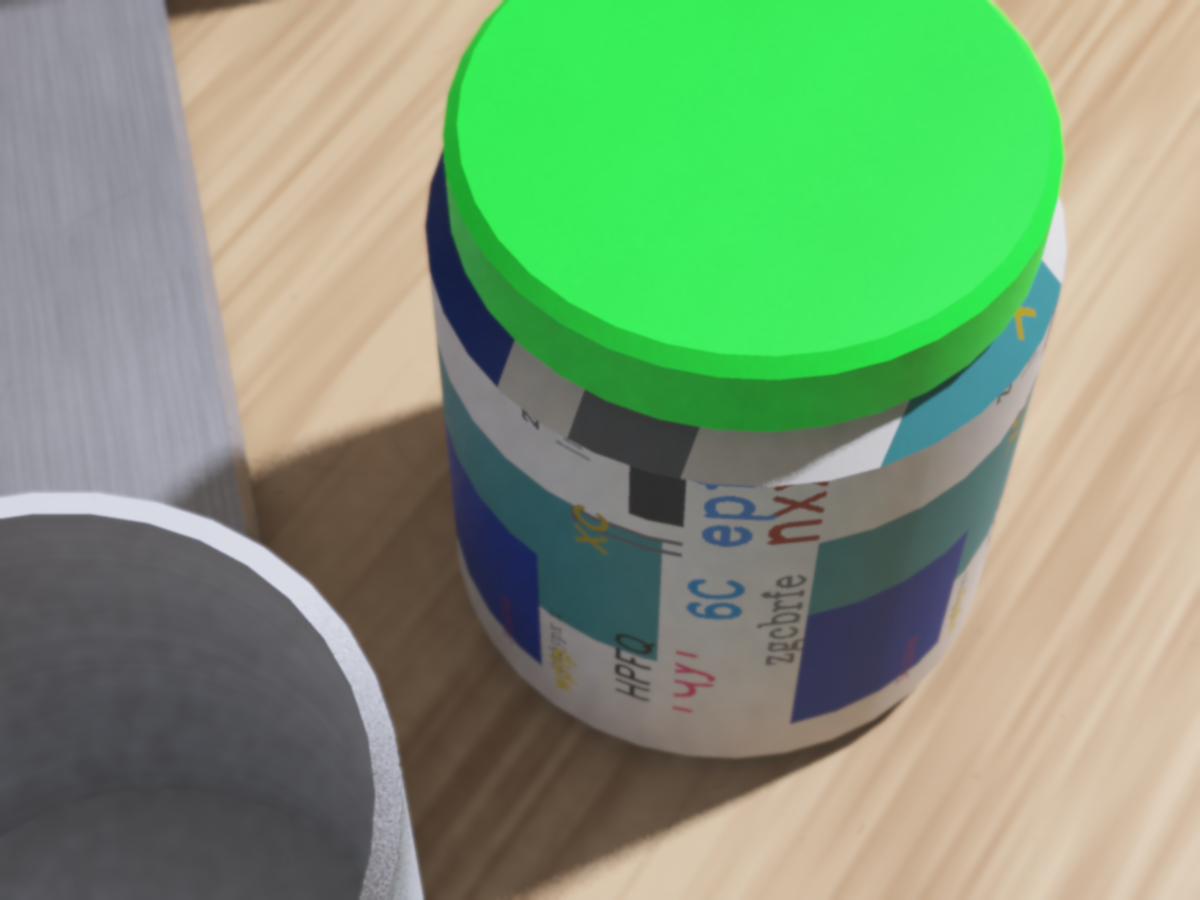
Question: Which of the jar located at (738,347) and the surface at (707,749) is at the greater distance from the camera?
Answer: surface at (707,749)

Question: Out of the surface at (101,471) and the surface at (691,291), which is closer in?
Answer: surface at (691,291)

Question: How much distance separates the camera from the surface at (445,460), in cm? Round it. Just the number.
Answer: 37

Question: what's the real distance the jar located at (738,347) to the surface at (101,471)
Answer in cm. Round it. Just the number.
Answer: 14

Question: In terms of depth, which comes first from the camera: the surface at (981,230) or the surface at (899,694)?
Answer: surface at (981,230)

